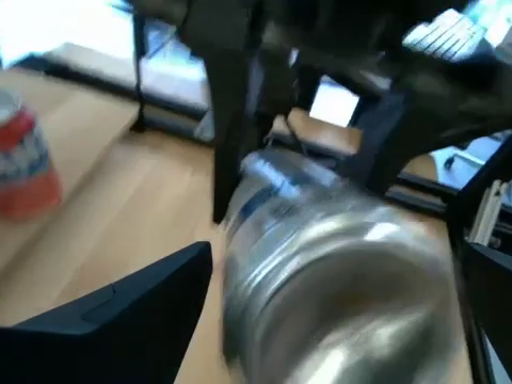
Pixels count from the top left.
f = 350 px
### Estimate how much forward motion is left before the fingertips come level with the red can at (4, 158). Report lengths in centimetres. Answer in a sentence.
Measured along the approach axis, the fingertips are short of the red can at (4, 158) by 17.8 centimeters.

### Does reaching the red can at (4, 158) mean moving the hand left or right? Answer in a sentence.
In this image, the red can at (4, 158) sits on the gripper's left.

